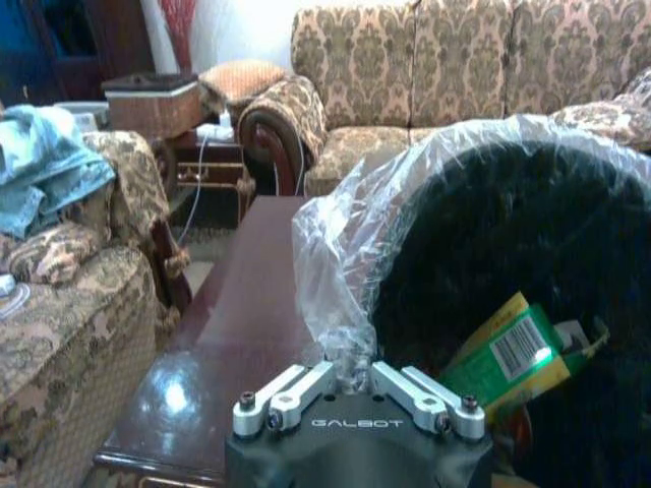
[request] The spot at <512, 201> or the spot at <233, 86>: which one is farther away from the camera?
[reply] the spot at <233, 86>
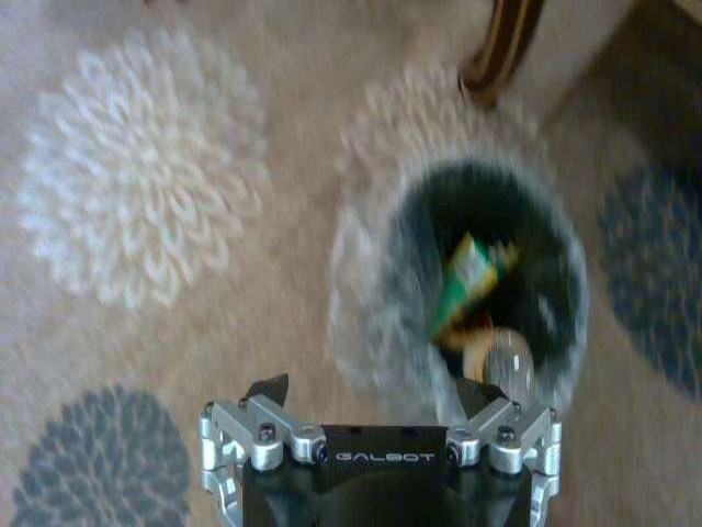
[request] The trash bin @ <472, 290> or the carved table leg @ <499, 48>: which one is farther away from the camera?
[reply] the carved table leg
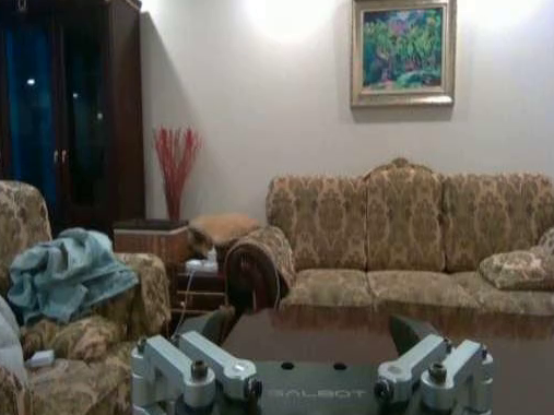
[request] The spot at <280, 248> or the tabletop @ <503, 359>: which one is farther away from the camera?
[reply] the spot at <280, 248>
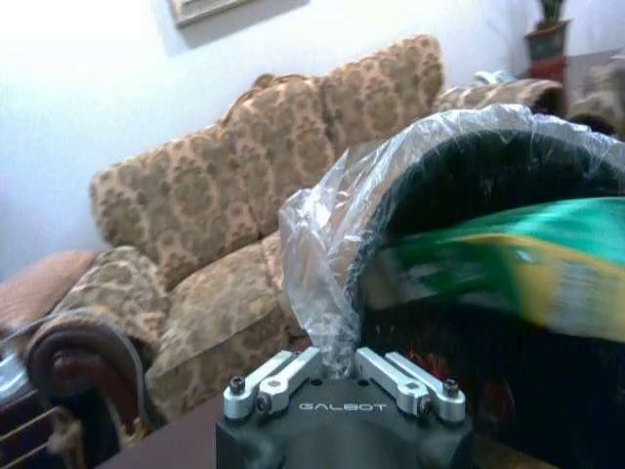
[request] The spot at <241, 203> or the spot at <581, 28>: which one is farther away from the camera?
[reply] the spot at <581, 28>
